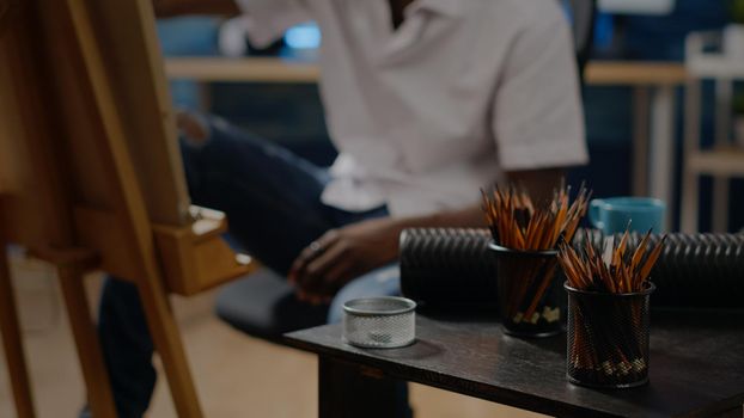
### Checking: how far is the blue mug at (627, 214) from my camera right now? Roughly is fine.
Looks like 98 in.

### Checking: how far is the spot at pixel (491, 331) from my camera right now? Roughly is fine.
Looks like 89 in.

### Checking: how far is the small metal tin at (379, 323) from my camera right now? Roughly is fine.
Looks like 85 in.

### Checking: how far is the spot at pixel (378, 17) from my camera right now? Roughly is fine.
Looks like 127 in.

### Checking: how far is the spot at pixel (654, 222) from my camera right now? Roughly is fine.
Looks like 98 in.

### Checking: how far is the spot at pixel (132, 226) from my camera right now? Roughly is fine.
Looks like 97 in.

